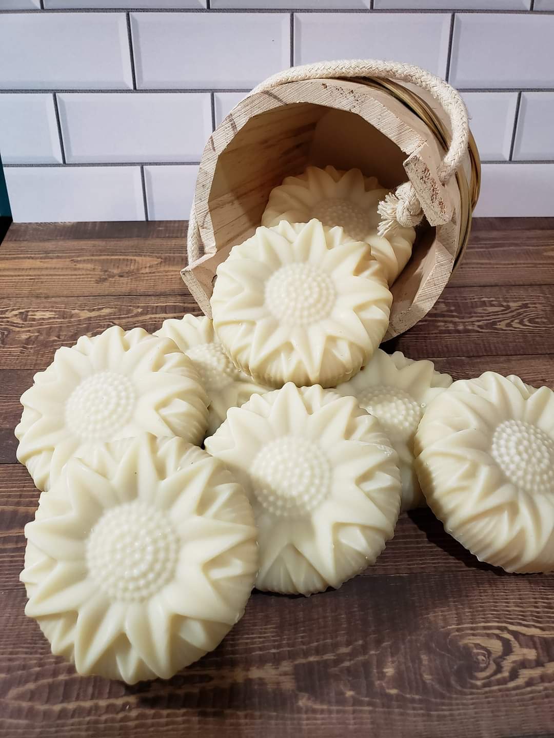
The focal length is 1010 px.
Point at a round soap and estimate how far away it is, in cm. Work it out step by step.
Pixel: (140, 557)
Endpoints: (76, 668), (202, 451)
Size in the image = sqrt((202 - 76)^2 + (668 - 451)^2) = 251 px
Physical size ≈ 8.4 cm
Depth = focal length * physical size / size in the image = 1010 * 8.4 / 251 = 33.8 cm
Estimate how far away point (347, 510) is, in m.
0.357
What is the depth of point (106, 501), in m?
0.345
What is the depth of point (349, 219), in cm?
45.9
